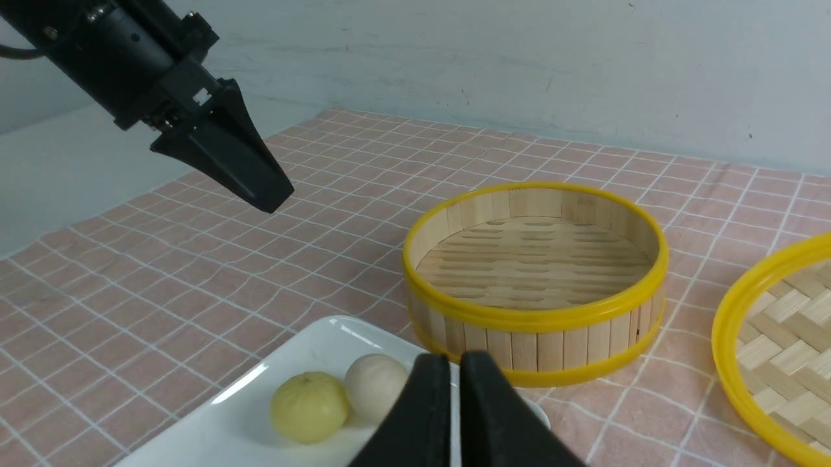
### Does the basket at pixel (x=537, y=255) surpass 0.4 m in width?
No.

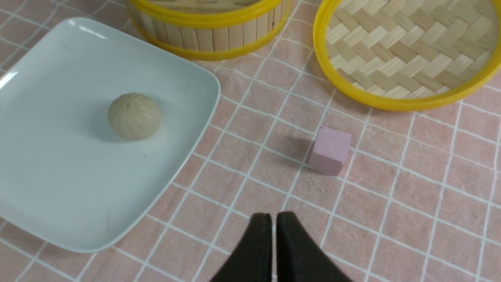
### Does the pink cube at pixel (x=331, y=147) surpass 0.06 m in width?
No.

